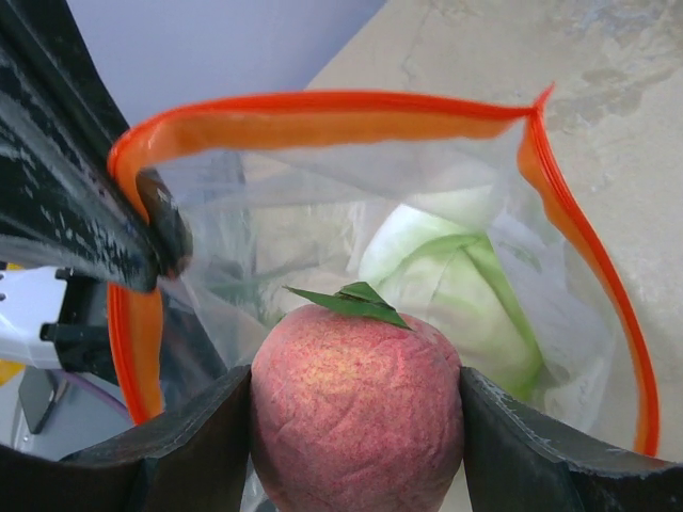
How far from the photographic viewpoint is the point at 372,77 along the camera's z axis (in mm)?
459

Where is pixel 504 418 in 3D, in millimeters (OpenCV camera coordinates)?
(35, 35, 97)

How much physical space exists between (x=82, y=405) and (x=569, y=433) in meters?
0.70

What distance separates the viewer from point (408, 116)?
0.11 metres

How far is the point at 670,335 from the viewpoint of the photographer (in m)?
0.21

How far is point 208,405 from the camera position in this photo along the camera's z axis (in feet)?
0.34

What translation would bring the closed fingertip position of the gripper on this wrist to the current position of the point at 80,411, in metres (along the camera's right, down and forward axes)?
(-0.356, 0.171, 0.488)

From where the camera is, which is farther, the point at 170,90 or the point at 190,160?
the point at 170,90

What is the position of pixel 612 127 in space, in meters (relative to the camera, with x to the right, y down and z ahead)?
(0.162, -0.077, 0.269)

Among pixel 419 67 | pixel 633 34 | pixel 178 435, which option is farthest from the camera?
pixel 419 67

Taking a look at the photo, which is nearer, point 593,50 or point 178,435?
point 178,435

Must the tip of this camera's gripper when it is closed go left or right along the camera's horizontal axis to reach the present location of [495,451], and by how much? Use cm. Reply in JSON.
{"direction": "right", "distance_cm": 3.0}

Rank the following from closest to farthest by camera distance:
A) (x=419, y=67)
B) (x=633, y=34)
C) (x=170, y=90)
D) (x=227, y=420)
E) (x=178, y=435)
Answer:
1. (x=178, y=435)
2. (x=227, y=420)
3. (x=633, y=34)
4. (x=419, y=67)
5. (x=170, y=90)

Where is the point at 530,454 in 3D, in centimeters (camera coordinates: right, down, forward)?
(3.5, 3.6, 8.2)

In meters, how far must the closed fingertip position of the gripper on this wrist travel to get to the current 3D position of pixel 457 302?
0.07

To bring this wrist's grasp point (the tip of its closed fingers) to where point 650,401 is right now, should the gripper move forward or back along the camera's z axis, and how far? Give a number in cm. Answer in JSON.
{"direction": "forward", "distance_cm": 5.3}

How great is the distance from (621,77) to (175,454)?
316mm

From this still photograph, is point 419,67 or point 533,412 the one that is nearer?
point 533,412

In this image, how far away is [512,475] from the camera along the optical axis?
9.3 centimetres

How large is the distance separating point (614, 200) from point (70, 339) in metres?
0.36

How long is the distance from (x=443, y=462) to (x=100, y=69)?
55.3cm

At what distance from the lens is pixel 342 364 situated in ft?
0.37

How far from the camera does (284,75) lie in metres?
0.55

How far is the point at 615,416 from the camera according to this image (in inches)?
8.47

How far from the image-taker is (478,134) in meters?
0.12

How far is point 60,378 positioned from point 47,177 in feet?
2.46

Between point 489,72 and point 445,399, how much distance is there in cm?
31.1
